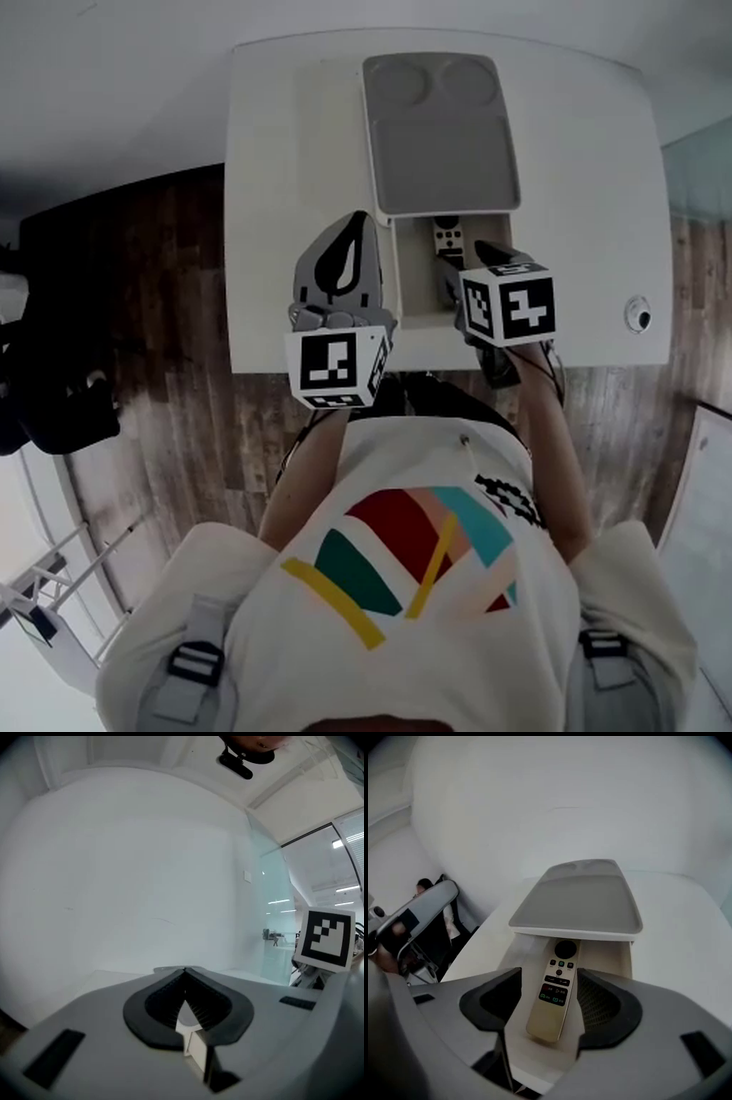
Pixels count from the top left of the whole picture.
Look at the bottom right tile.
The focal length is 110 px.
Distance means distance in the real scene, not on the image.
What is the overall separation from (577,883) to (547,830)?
31.0 cm

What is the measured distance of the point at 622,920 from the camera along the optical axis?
4.70 inches

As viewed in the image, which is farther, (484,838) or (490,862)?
(490,862)

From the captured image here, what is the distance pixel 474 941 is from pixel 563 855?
467 mm

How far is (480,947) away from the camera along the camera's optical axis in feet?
0.925

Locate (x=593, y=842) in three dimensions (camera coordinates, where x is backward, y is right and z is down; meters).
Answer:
(-0.329, 0.157, -0.272)

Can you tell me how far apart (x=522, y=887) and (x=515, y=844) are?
8.25 inches

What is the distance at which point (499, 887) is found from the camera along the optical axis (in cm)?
68.5

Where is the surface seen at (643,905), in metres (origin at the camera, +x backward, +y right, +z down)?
(-0.232, 0.248, -0.032)

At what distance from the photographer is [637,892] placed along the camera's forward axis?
267 millimetres

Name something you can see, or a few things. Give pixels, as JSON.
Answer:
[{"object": "gold remote control", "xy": [555, 992]}, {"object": "white box", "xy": [516, 964]}]

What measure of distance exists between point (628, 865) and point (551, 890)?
0.347m

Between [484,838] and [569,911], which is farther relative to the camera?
[484,838]

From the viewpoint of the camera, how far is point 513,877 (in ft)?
1.896

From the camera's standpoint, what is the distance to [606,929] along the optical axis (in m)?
0.119

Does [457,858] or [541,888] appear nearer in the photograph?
[541,888]

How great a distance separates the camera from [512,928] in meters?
0.170

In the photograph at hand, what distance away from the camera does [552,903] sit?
0.599ft
